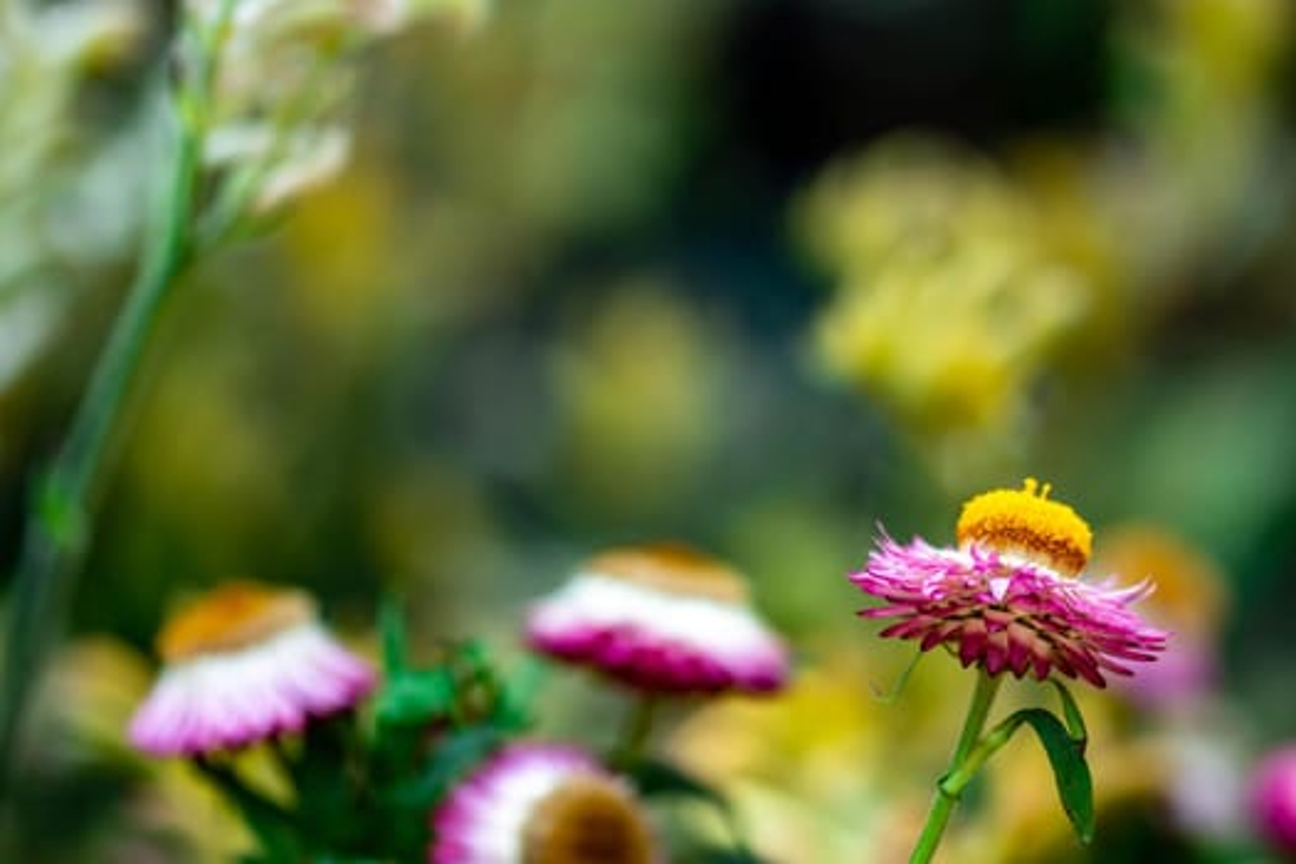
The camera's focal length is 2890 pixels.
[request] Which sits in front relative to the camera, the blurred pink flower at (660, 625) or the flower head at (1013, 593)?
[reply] The flower head.
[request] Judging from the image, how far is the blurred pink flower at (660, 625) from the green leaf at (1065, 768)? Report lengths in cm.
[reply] 8.8 cm.
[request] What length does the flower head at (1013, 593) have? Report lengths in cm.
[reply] 3.5 cm.
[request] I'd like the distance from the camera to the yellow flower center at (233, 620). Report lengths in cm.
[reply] 40.7 cm.
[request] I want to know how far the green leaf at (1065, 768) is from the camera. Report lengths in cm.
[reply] 33.5 cm.
